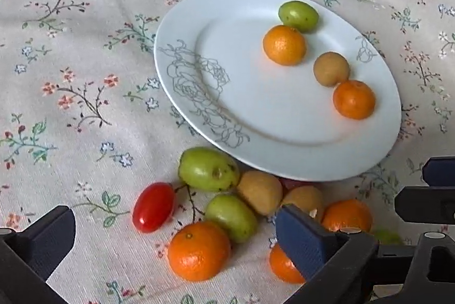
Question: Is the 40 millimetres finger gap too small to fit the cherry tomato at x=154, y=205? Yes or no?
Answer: no

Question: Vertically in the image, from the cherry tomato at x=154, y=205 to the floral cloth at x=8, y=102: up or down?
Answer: up

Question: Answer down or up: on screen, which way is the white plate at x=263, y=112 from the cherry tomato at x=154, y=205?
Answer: up

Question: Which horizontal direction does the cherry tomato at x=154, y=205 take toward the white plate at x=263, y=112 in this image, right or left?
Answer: right

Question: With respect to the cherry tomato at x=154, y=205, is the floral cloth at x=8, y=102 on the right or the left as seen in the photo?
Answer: left

